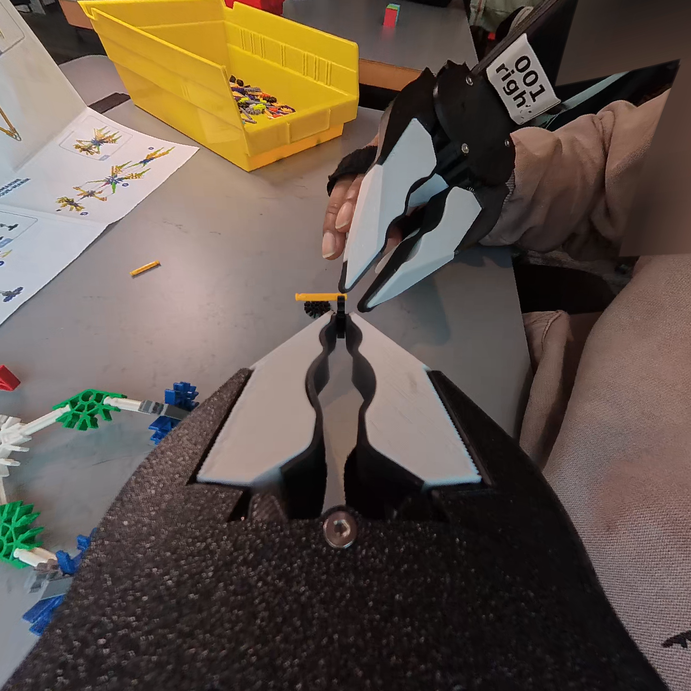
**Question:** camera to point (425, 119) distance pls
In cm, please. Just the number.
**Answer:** 16.1

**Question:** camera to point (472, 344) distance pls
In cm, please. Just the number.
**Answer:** 25.0

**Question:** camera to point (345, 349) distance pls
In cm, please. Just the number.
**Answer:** 23.4

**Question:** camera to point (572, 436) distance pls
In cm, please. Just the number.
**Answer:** 16.3

